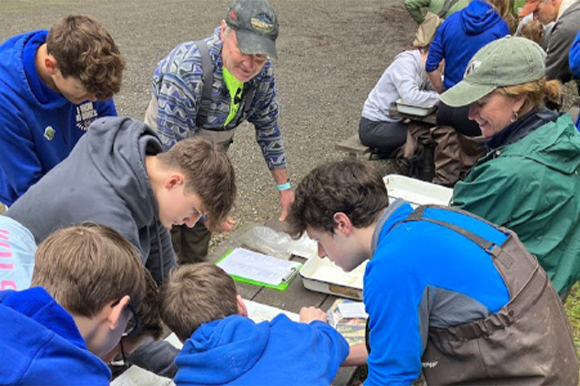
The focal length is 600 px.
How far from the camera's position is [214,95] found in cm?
273

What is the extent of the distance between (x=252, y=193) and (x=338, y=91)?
294cm

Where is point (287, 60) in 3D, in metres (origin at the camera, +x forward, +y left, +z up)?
(8.41, 0.04, 1.85)

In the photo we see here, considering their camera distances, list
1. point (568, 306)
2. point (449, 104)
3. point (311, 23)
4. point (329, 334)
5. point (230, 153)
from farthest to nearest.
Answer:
point (311, 23), point (230, 153), point (568, 306), point (449, 104), point (329, 334)

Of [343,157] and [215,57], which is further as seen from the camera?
[343,157]

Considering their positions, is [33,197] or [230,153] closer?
[33,197]

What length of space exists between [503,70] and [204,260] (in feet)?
5.53

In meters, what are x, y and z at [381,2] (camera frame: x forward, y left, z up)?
(13.55, -2.04, 4.28)

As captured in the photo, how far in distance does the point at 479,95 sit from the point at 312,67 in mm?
6023

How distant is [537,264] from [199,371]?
3.19 ft

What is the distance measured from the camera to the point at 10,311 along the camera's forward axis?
1.05 meters

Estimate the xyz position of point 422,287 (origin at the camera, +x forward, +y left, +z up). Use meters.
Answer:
(1.55, -0.34, -0.24)

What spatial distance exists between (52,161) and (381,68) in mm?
6328

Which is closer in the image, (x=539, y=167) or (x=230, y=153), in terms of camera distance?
(x=539, y=167)

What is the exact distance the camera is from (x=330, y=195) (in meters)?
1.81

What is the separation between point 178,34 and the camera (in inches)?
365

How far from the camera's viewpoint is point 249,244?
2.91 metres

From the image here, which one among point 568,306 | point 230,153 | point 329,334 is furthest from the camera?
point 230,153

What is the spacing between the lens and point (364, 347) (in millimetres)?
2070

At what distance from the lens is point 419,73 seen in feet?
15.2

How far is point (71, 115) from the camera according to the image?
252 centimetres

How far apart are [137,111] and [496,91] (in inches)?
180

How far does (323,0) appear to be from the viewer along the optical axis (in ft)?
43.2
